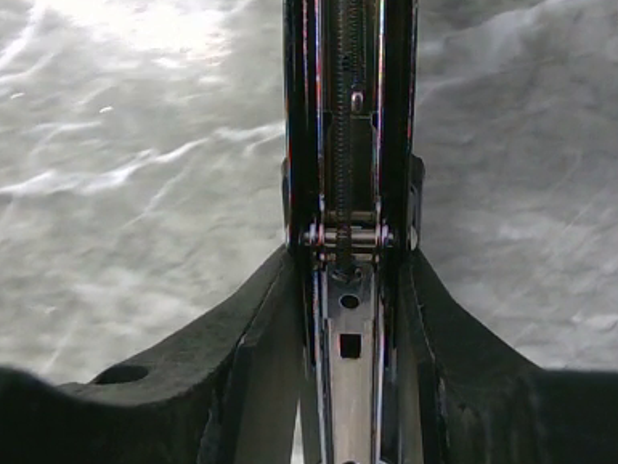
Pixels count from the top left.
further back: point (591,42) or point (455,283) - point (455,283)
d(point (321,0), point (602,44)) - 3.3in
point (561,42) observed depth - 6.0in
depth of point (236,37) - 6.5in
camera depth of point (602,44) - 6.0in
point (321,0) observed depth - 4.4in
depth to point (424,301) - 4.1in
